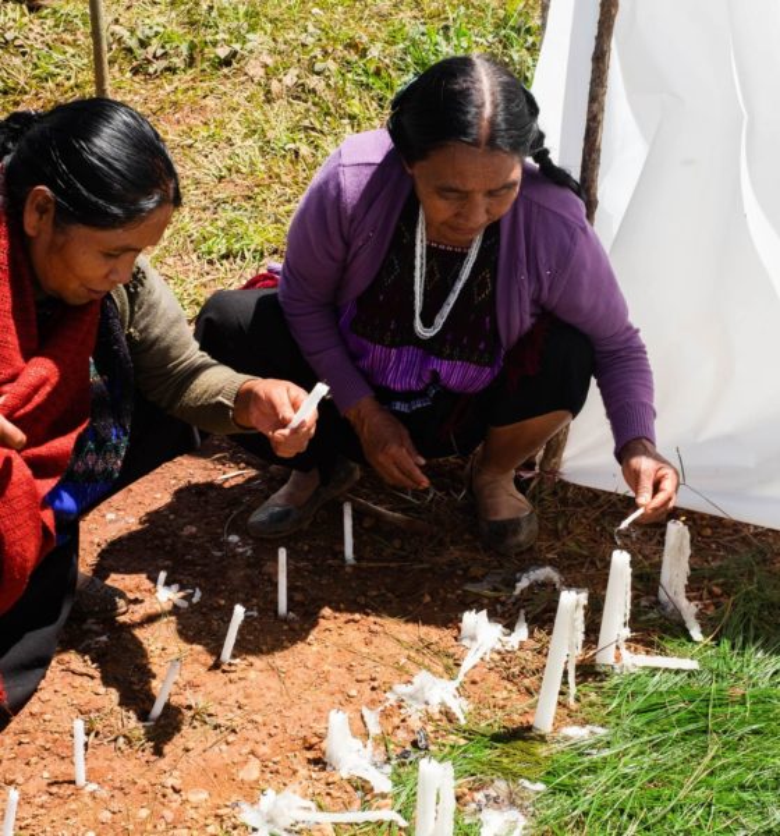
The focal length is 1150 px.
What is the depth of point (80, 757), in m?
2.01
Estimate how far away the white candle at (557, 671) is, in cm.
204.7
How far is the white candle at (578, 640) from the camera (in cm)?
217.2
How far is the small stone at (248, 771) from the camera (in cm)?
207.0
